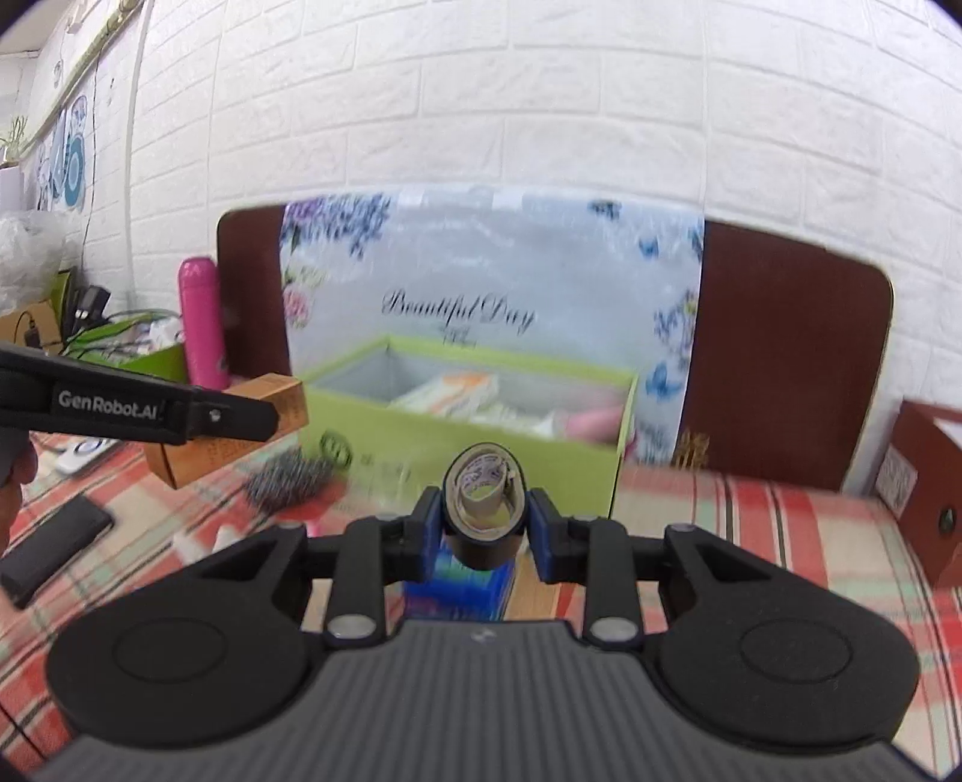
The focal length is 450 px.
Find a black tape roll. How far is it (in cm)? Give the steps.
Location: (486, 503)
Edge pixels: (479, 443), (489, 569)
Span in pixels = √((489 − 479)² + (569 − 443)²) = 126 px
Actual span ≈ 4.0 cm
Distance from the camera = focal length × actual span / span in pixels = 450 × 4.0 / 126 = 14.3 cm
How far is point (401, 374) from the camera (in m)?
0.503
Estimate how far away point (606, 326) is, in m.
0.406
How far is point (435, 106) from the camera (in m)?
0.411
